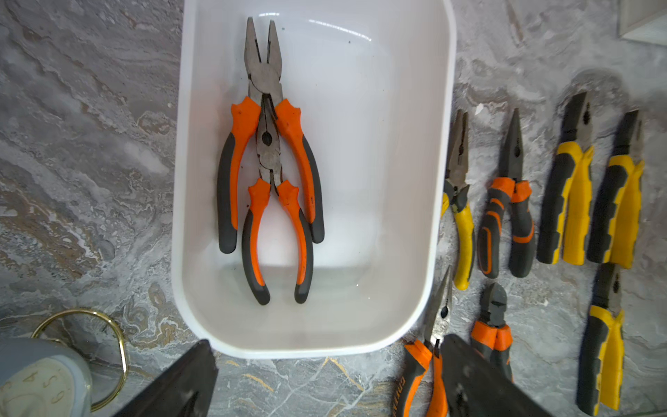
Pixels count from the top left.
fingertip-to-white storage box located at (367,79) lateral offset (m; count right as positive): +0.035
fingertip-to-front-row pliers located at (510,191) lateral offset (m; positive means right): +0.180
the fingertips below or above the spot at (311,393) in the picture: above
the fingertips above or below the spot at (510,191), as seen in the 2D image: below
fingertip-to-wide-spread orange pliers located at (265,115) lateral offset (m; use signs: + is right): -0.049
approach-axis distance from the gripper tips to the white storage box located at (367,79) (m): 0.173
